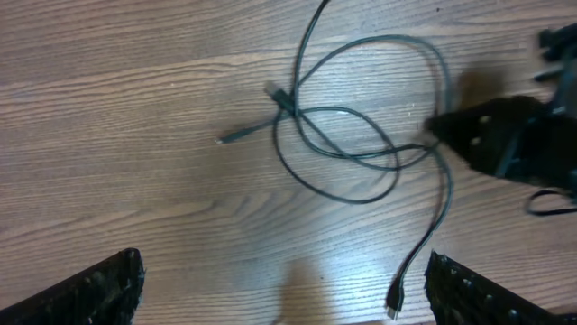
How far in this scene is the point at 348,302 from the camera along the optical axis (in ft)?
1.209

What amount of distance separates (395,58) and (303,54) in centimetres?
10.3

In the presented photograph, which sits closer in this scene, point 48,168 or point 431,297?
point 431,297

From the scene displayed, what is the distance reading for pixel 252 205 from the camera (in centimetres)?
35.1

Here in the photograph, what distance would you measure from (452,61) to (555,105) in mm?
126

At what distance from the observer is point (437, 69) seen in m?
0.326

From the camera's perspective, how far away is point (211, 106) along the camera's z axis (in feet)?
1.098

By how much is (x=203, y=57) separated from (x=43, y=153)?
0.224m

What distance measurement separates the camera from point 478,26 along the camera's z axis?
31.9 centimetres

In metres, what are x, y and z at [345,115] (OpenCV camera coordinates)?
(0.064, -0.054, 0.335)

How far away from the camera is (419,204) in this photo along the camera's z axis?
34.9 cm

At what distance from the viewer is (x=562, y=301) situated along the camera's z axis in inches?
14.37

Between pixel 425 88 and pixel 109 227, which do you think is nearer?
pixel 425 88

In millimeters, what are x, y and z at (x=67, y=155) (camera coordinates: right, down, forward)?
(-265, -9, 345)

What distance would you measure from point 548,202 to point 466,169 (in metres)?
0.110

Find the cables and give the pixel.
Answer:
(297, 114)

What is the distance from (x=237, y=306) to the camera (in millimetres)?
371

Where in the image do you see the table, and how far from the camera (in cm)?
(135, 181), 34.9 cm
